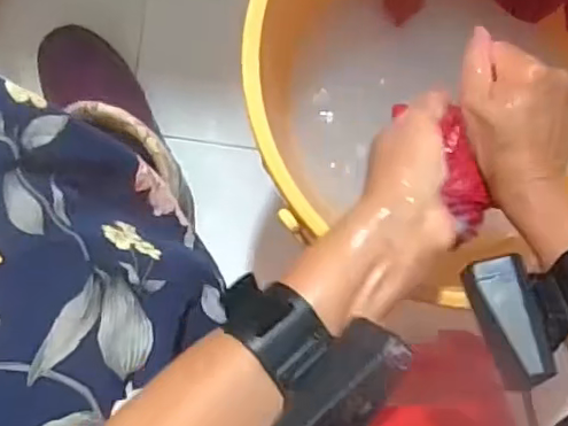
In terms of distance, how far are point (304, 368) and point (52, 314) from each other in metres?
0.12

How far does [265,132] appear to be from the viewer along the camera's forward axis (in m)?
0.44

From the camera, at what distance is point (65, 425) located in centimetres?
31.4

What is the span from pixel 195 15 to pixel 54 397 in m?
0.56

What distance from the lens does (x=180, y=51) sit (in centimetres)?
77.6

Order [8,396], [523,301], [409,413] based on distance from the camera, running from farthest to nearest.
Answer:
1. [409,413]
2. [523,301]
3. [8,396]

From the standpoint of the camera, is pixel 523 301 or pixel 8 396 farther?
pixel 523 301

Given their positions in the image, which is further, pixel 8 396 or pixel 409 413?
pixel 409 413

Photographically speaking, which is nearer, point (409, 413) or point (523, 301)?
point (523, 301)

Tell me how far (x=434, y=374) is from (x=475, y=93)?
0.923 feet

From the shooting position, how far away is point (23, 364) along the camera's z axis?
30.4cm

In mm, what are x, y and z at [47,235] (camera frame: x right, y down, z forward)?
(-106, 10, 327)

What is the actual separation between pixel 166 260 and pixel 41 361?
0.335 ft

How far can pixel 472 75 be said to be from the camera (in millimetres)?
412

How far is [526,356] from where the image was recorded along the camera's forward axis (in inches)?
13.02

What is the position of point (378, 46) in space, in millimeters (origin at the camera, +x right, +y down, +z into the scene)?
(88, -152, 604)

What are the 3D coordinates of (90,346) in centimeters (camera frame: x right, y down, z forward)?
(-8.8, 6.2, 32.8)

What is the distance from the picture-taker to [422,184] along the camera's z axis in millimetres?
365

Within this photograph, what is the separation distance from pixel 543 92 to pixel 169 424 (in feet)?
0.91

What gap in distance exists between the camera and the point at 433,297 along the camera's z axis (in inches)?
17.29

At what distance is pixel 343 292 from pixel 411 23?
1.144ft

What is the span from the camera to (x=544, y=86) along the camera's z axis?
1.271 ft

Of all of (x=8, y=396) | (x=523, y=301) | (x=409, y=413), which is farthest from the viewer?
(x=409, y=413)
